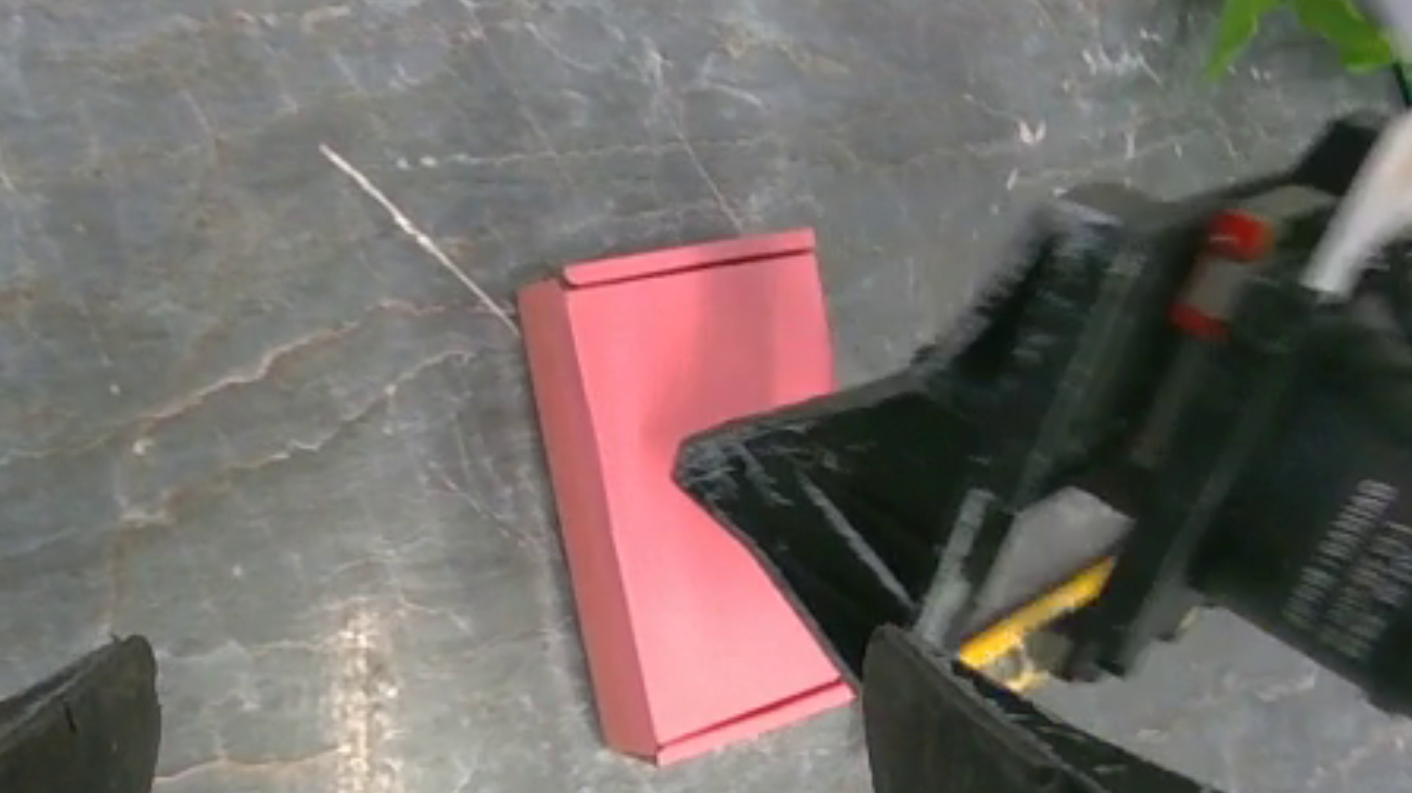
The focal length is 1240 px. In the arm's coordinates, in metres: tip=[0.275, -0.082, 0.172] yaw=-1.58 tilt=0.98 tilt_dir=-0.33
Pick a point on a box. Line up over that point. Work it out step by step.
Box: pixel (664, 345)
Spot straight below the gripper: (224, 618)
Offset right in the image ~ 0.106 m
Offset up in the image ~ 0.068 m
Image right, in the arm's axes = (cos(yaw), sin(yaw)) = (cos(-1.58), sin(-1.58)) = (-0.009, -1.000)
Image up, in the arm's axes = (-sin(yaw), cos(yaw)) = (1.000, -0.009)
Move = offset right * image right + offset up * image up = 0.106 * (-0.009, -1.000) + 0.068 * (1.000, -0.009) = (0.067, -0.107) m
New position = tip + move = (0.275, -0.082) + (0.067, -0.107) = (0.342, -0.189) m
Length of the move = sqrt(0.067**2 + (-0.107)**2) = 0.126 m
Lined up before moving (within 0.02 m)? 0.126 >= 0.02, so no
